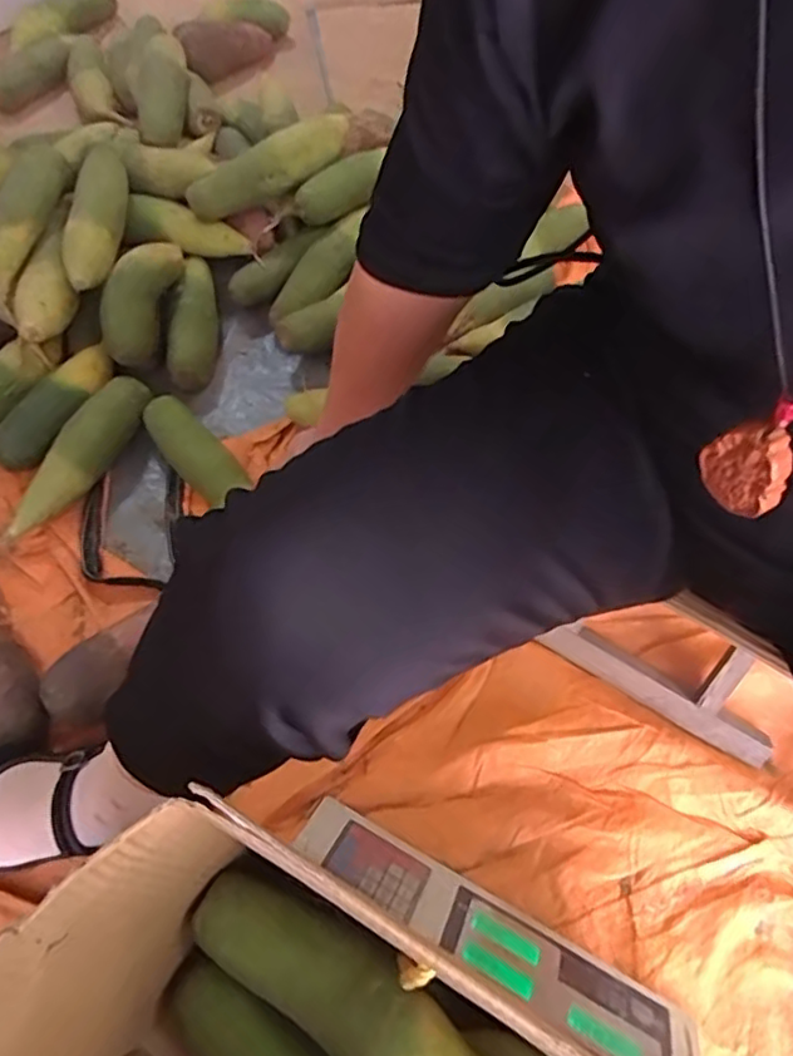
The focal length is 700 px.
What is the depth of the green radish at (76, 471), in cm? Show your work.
Edges: (128, 377), (4, 546)
Real span ≈ 22.2 cm
Span in pixels = √((128 - 4)² + (546 - 377)²) = 210 px
Depth = focal length × real span / span in pixels = 700 × 22.2 / 210 = 74.0 cm
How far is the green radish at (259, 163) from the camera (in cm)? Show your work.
Edges: (193, 212), (349, 123)
Real span ≈ 21.8 cm
Span in pixels = √((349 - 193)² + (212 - 123)²) = 180 px
Depth = focal length × real span / span in pixels = 700 × 21.8 / 180 = 84.8 cm
